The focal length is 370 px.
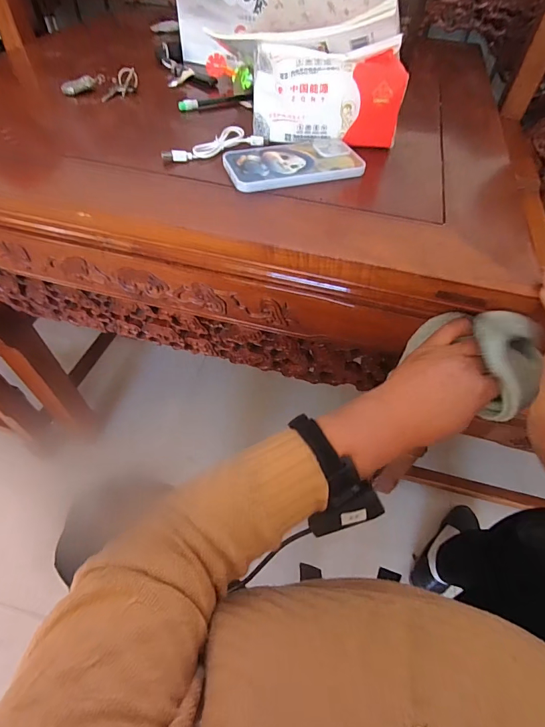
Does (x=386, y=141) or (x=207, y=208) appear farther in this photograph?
(x=386, y=141)

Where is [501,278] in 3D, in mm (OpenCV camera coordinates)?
(206, -77, 338)

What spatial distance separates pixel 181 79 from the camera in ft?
1.966

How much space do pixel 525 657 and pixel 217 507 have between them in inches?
9.39

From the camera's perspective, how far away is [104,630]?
22.4 centimetres

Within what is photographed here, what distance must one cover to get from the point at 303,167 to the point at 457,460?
3.559 ft

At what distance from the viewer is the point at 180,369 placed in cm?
128.6

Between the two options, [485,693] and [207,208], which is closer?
[485,693]

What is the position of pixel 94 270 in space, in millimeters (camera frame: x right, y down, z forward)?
(-222, -117, 468)

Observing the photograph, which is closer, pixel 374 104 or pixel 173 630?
pixel 173 630

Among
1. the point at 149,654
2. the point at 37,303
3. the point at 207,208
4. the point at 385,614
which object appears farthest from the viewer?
the point at 37,303

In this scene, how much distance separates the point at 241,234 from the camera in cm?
37.0

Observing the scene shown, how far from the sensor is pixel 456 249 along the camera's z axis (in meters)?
0.357

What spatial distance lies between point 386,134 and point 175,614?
53.3 cm

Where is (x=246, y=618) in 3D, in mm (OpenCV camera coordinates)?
(-19, 189, 277)

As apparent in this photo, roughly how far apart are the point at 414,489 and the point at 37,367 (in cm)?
100.5

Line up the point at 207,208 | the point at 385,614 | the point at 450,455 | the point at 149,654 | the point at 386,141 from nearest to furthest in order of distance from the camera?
the point at 149,654 → the point at 385,614 → the point at 207,208 → the point at 386,141 → the point at 450,455

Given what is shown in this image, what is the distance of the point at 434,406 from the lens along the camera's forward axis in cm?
32.4

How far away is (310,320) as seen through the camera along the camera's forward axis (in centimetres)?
44.2

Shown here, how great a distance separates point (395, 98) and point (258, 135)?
0.545 ft

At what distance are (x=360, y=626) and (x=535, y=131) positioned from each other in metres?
0.929

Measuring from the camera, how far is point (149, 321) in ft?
1.771

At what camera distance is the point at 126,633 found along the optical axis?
0.729 feet
